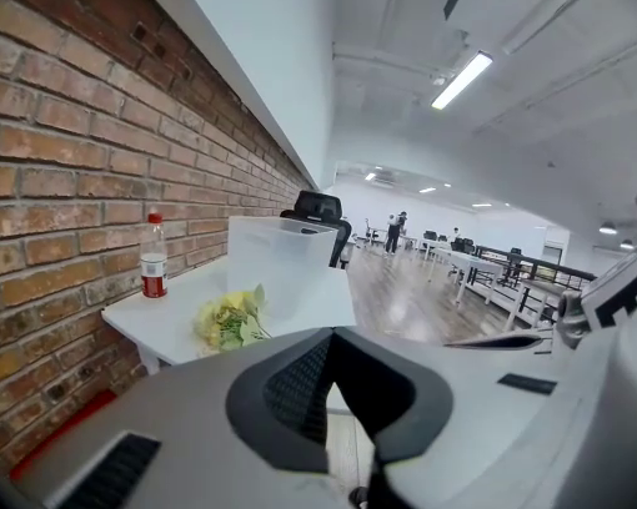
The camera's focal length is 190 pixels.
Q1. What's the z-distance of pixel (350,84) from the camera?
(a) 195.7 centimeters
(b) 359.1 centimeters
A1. (a)

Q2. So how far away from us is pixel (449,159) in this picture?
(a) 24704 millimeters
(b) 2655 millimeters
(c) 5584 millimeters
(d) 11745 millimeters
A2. (b)

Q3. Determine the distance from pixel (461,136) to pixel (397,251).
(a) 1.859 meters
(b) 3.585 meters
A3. (b)

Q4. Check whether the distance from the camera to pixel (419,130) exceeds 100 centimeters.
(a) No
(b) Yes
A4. (b)

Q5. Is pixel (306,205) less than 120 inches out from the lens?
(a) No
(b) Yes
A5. (b)

